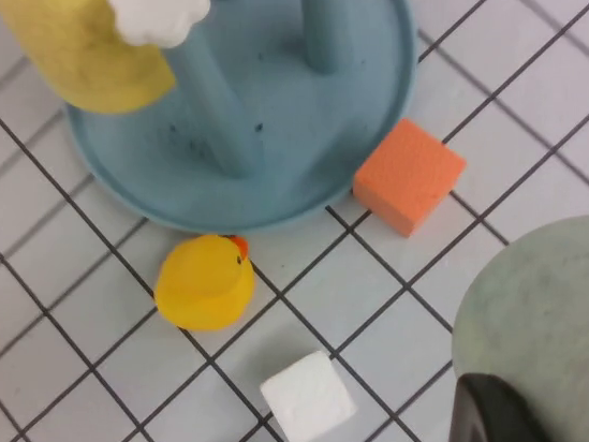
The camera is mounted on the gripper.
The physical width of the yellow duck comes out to 5cm.
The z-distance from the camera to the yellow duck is 30cm.
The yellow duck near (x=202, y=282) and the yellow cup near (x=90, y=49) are 11cm apart.
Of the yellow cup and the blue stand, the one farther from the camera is the blue stand.
